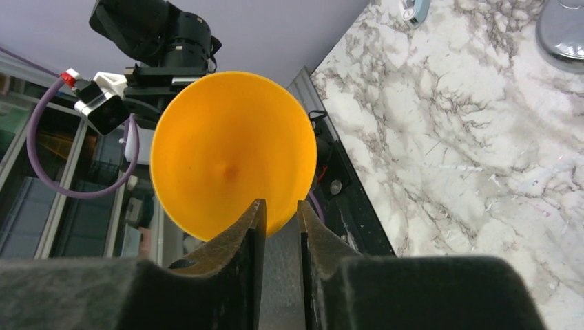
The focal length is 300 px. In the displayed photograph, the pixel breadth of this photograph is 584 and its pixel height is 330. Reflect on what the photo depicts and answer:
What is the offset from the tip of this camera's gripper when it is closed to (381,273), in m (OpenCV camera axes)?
(0.017, -0.005, -0.110)

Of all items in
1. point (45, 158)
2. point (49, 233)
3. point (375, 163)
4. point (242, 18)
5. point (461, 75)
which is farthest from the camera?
point (45, 158)

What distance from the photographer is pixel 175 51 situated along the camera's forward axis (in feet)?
1.081

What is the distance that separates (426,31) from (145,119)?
48.1 centimetres

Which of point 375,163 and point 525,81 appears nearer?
point 525,81

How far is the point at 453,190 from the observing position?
0.419m

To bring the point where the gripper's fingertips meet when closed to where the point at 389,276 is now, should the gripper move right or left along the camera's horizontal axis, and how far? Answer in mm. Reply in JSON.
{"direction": "right", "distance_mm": 17}

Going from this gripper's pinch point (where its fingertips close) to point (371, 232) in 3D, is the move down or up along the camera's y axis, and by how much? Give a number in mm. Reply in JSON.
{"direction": "down", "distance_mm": 94}

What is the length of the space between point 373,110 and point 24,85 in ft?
8.237

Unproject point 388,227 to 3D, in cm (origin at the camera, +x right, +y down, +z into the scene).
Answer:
(15.5, 10.0, 48.5)

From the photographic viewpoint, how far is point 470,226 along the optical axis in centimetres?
39.1

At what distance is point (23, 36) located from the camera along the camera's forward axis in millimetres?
590

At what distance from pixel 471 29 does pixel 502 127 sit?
0.176 metres

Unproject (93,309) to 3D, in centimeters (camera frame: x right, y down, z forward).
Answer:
(-2.4, 1.7, 3.6)

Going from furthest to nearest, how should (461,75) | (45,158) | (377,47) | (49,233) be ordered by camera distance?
(45,158) > (49,233) > (377,47) > (461,75)

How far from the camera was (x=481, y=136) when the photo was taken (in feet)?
1.336

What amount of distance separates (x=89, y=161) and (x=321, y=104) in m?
2.166

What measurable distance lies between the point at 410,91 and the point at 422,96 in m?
0.028

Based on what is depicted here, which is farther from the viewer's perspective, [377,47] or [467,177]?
[377,47]

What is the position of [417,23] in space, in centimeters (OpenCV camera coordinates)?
(22.6, -26.1, 54.1)

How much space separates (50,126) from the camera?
2.231 metres

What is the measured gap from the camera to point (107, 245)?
1.877m

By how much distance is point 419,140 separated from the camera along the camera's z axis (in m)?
0.480

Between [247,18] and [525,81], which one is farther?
[247,18]

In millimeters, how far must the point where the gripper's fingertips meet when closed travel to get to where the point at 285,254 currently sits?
549

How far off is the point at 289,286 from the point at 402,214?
30.0cm

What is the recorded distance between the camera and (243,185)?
0.191 meters
